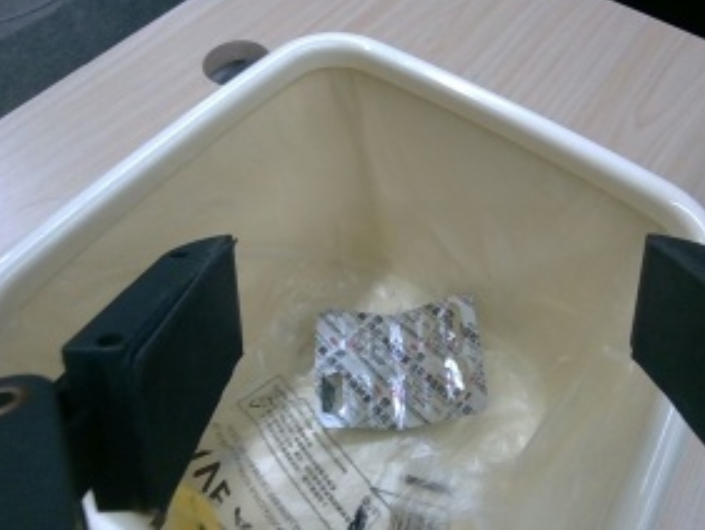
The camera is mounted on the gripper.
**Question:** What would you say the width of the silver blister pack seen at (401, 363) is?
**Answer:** About 5.5cm, judging by the image.

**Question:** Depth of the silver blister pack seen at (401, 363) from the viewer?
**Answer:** The silver blister pack seen at (401, 363) sits about 25.8cm away.

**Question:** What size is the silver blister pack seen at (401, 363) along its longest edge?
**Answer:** It comes to about 7.8cm.

